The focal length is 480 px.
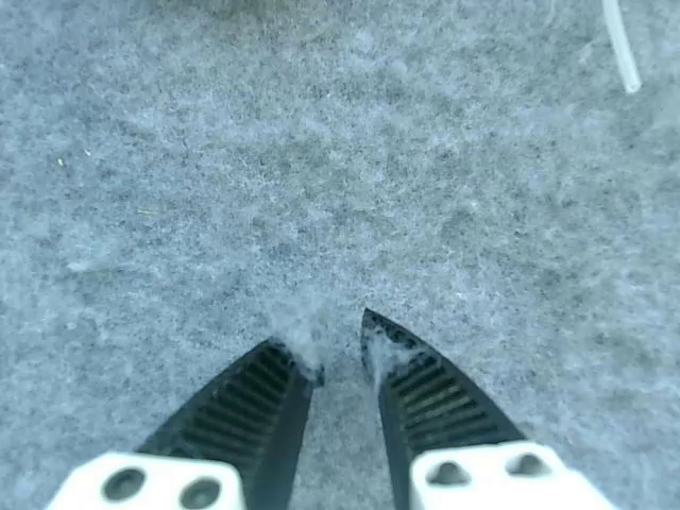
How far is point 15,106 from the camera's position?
0.476ft

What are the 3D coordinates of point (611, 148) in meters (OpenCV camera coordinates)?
(0.074, -0.029, 0.130)

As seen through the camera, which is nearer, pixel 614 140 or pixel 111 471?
pixel 111 471

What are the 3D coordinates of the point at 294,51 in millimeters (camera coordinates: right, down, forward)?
(-13, -59, 139)

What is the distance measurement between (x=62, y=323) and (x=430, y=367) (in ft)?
0.35

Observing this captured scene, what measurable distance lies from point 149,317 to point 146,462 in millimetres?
69

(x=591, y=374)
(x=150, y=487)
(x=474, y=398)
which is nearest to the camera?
(x=150, y=487)

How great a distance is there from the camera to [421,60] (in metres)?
0.14

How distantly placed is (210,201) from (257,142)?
0.02m

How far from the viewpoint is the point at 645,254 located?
0.13 metres

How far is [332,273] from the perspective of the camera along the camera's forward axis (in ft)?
0.44

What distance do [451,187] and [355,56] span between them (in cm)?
4.6

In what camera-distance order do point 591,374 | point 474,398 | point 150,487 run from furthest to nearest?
point 591,374
point 474,398
point 150,487

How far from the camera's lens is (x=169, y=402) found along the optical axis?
13.6 centimetres

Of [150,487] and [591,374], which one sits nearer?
[150,487]

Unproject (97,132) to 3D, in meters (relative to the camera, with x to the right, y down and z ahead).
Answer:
(-0.072, -0.036, 0.142)

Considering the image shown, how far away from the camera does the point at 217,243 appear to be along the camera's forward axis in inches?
5.42

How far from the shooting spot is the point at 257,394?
0.10m

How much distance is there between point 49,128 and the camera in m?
0.14

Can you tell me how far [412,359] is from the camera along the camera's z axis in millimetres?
105

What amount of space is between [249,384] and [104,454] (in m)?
0.07

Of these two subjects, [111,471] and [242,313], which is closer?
[111,471]

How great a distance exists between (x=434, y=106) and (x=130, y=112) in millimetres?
89
